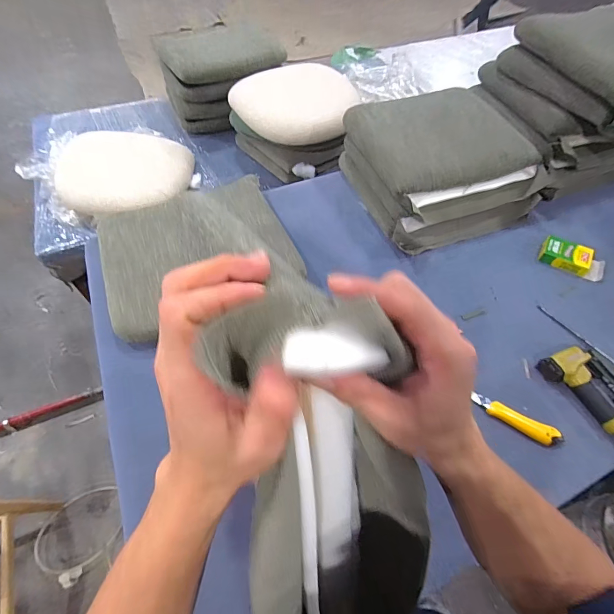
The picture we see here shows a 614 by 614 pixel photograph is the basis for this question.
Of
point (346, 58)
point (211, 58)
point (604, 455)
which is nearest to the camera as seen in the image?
point (604, 455)

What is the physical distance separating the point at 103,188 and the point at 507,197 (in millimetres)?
1212

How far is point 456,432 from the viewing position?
0.682 ft

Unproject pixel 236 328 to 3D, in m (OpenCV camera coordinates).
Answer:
(-0.035, 0.011, 0.169)

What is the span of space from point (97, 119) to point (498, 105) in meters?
1.568

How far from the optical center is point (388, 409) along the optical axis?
193 millimetres

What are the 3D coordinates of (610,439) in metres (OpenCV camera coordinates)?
(0.570, 0.249, 0.645)

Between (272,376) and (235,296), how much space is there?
0.044 metres

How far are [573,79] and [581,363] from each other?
2.584 feet

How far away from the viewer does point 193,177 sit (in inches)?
50.21

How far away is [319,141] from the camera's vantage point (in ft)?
3.753

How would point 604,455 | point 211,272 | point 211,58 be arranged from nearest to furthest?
point 211,272 < point 604,455 < point 211,58

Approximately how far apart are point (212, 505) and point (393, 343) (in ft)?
0.471

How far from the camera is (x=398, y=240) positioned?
0.928 meters

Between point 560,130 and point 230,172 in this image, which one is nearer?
point 560,130

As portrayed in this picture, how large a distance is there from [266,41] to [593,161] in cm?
119.5

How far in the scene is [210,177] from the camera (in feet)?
4.294

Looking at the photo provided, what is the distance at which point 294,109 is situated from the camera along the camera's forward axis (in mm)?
1107

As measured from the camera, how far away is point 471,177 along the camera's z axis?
91.6 cm

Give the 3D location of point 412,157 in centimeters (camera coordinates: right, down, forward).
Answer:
(27.5, -38.9, 89.0)

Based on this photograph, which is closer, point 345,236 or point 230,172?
point 345,236

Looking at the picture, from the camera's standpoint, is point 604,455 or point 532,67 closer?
point 604,455

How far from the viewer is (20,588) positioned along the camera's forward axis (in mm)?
1055
